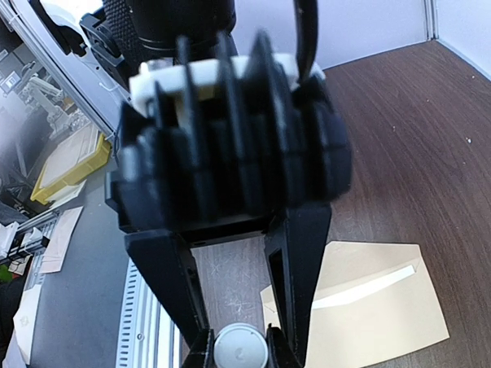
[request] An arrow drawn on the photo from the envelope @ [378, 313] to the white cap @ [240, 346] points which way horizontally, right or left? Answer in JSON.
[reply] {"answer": "left"}
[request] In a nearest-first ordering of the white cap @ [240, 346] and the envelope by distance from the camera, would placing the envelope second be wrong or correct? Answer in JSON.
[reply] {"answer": "correct"}
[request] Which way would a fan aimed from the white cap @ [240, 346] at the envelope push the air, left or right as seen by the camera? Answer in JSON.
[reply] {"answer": "right"}
